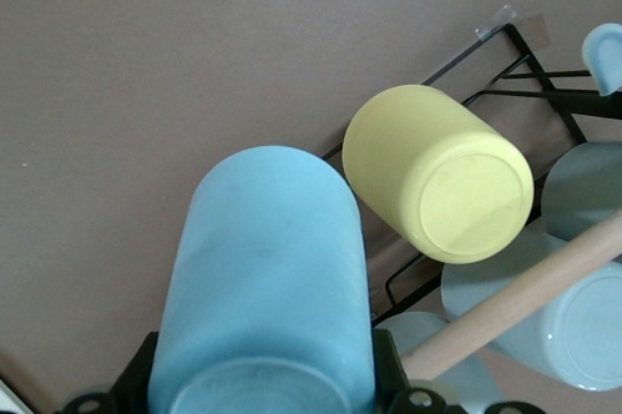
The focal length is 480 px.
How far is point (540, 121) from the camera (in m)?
0.351
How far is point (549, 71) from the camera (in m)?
0.344
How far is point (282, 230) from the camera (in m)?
0.143
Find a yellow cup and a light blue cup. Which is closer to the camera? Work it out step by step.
Yellow cup: at (434, 170), depth ≈ 18.8 cm
Light blue cup: at (264, 365), depth ≈ 11.0 cm
Compare the depths: 11.0 < 18.8
Answer: light blue cup
